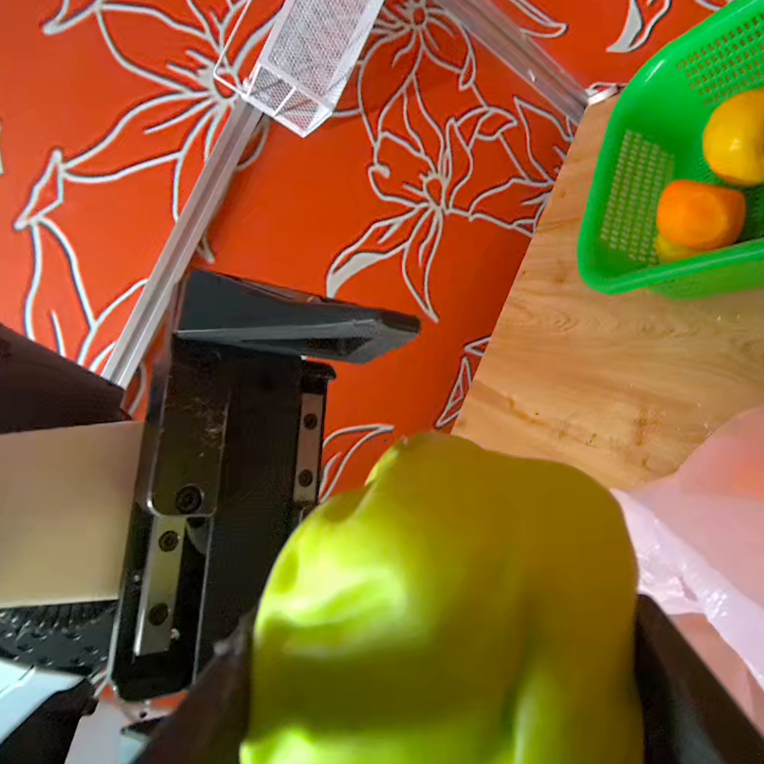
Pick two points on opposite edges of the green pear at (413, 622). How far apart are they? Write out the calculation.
Physical size ≈ 5.7 cm
Opposite edges: (254, 622), (633, 622)
Size in the image = 633 - 254 = 379 px
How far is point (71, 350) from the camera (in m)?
0.615
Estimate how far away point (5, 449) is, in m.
0.144
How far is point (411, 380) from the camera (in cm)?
80.3
